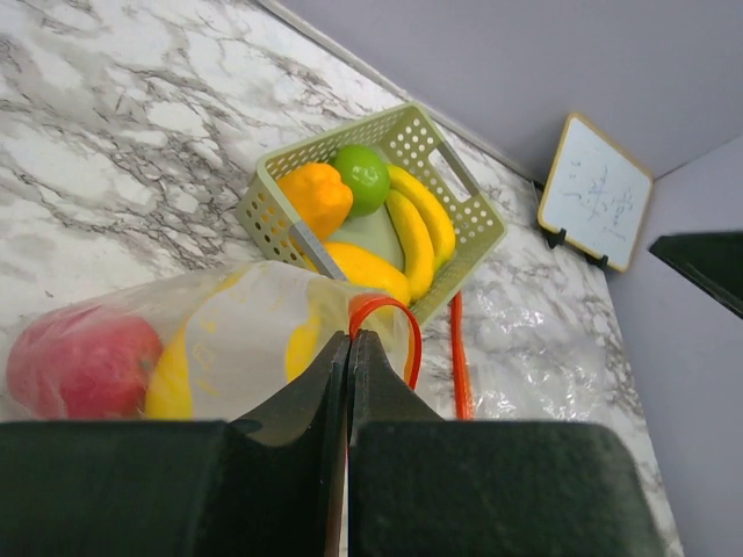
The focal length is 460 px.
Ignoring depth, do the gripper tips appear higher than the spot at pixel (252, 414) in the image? yes
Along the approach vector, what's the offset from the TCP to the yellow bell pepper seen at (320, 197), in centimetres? around 23.4 centimetres
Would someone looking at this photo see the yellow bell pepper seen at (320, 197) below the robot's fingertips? no
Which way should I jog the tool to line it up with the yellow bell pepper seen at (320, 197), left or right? left
